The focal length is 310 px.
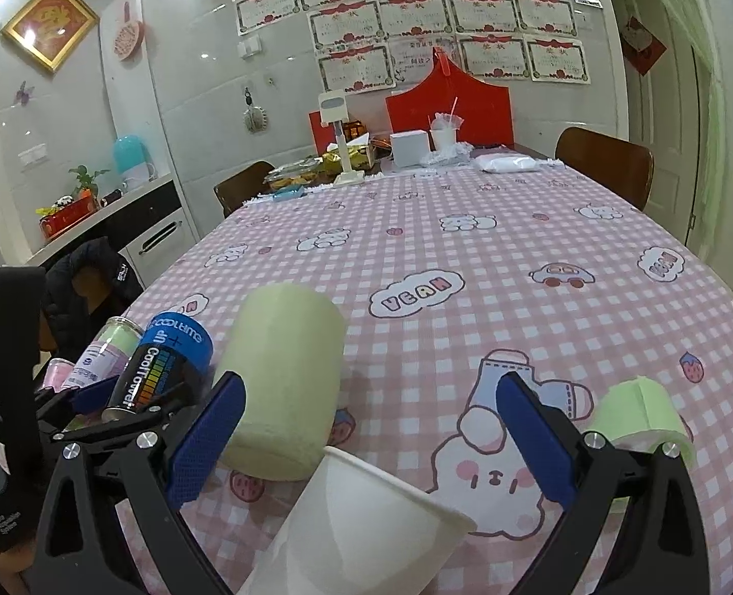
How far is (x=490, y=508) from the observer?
12.5 cm

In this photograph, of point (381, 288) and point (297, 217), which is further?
point (297, 217)

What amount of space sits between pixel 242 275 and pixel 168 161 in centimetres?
130.3

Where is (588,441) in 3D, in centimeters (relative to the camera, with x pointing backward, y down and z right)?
(-6.3, 4.0, 6.0)

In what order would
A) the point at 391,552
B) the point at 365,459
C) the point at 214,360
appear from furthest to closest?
the point at 214,360, the point at 365,459, the point at 391,552

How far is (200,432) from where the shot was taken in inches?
3.04

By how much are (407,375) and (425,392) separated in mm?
21

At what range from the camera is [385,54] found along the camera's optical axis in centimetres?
91.5

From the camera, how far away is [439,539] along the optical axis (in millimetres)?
80

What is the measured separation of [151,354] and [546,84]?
141.3 centimetres

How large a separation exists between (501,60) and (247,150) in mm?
1117

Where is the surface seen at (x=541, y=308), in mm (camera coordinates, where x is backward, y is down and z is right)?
(-240, 10, 150)

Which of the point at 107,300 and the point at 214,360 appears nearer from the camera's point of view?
the point at 214,360

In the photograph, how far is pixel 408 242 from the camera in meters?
0.39

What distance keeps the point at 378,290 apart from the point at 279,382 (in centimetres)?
18.5

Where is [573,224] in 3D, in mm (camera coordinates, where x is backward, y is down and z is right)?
(-351, -97, 280)

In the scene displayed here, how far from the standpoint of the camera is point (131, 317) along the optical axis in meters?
0.37

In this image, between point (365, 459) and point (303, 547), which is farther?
point (365, 459)

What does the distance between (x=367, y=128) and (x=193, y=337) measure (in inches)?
44.10

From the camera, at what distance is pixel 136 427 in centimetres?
10.9

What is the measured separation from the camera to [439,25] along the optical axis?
817 millimetres

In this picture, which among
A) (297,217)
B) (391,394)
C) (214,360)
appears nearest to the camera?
(391,394)

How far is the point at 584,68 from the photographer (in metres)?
0.78
